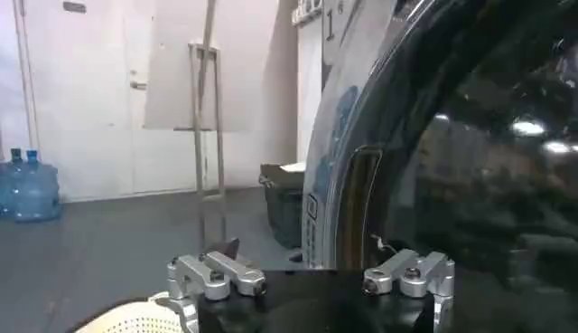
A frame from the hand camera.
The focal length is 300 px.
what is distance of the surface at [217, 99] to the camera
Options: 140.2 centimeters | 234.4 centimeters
140.2 centimeters
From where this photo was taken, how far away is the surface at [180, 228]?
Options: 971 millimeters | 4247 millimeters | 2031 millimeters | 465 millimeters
2031 millimeters
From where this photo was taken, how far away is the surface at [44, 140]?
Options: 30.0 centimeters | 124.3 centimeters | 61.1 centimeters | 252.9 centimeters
252.9 centimeters
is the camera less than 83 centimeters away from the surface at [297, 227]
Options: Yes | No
No
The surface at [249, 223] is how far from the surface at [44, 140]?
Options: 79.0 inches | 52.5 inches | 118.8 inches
79.0 inches
